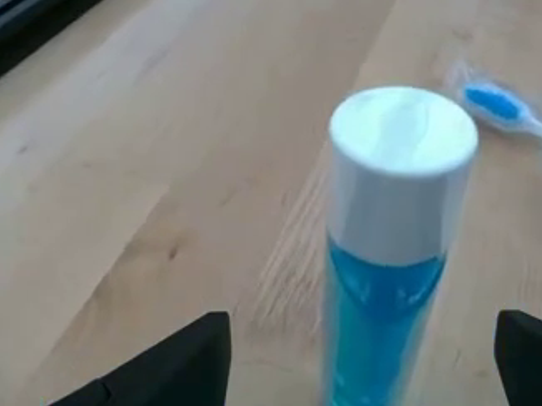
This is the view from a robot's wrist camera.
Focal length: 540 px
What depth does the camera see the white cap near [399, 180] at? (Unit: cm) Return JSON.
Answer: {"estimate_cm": 7.6}
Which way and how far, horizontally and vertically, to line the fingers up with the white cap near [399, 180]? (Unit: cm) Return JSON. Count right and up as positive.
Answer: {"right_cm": 0.3, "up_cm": 3.7}
